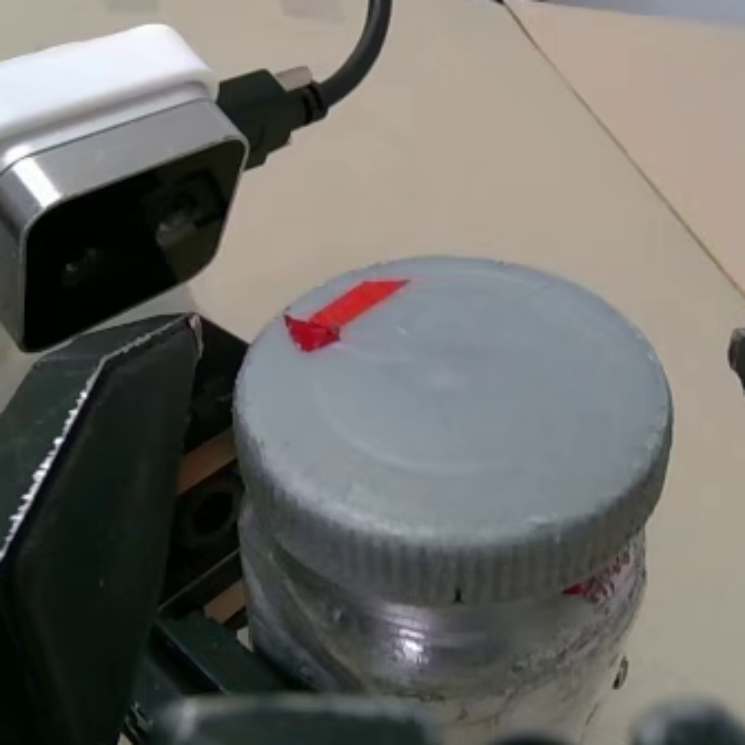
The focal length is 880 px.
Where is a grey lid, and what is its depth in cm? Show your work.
Location: (471, 451)
Edge pixels: (236, 430), (670, 430)
Size in pixels = 670 - 236 = 434 px
Physical size ~ 4.6 cm
Distance = focal length * physical size / size in pixels = 880 * 4.6 / 434 = 9.3 cm
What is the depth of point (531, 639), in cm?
8.7
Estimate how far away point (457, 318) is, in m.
0.104
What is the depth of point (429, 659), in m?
0.088
